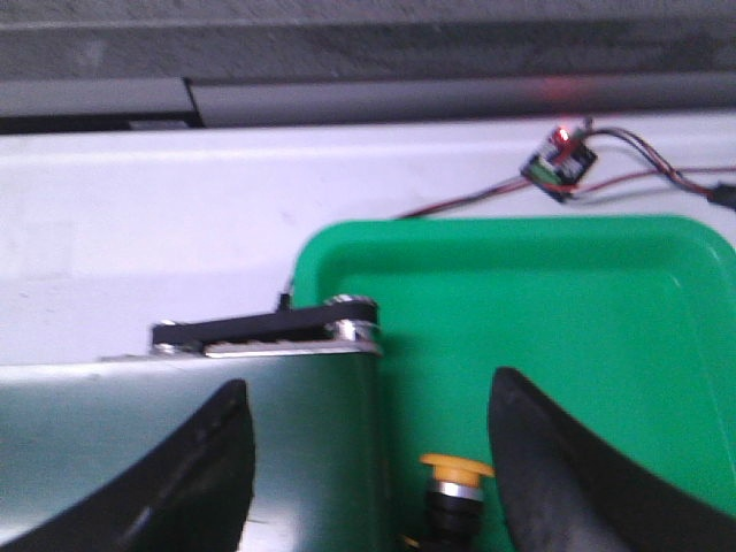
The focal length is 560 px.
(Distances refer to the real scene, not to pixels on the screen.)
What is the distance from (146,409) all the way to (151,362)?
21 mm

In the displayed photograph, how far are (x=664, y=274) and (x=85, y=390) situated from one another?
329mm

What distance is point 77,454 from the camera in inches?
9.46

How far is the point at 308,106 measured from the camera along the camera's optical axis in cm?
39.9

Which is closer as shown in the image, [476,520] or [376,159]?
[476,520]

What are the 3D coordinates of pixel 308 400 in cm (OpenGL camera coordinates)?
(-2.5, -6.1, -25.2)

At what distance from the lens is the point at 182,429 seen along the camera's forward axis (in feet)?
0.296

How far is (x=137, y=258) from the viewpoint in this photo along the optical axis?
35.5 cm

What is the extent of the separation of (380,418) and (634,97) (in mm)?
300

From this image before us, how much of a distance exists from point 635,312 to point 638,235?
0.047 metres

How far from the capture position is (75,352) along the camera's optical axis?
0.324m

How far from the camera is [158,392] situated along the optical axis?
25.2cm

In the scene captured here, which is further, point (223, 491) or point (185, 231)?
point (185, 231)

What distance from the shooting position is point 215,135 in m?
0.401

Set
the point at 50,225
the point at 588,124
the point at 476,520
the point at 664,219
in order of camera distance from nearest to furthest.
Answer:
1. the point at 476,520
2. the point at 664,219
3. the point at 50,225
4. the point at 588,124

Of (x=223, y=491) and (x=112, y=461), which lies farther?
(x=112, y=461)

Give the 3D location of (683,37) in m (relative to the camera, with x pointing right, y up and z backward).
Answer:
(0.192, 0.135, -0.343)

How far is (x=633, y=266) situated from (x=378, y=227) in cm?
16.1

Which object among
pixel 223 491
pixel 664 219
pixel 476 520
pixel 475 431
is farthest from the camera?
pixel 664 219

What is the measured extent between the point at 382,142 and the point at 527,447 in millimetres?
332

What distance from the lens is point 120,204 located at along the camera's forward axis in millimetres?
373

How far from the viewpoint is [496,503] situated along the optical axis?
297mm

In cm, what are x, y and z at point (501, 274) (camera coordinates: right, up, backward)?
(8.6, -0.7, -35.4)
